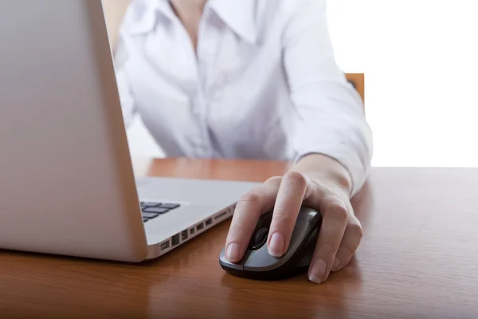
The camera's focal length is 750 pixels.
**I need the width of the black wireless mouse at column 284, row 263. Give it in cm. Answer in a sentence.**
To fit around the black wireless mouse at column 284, row 263, the fingers should spread 5.4 cm.

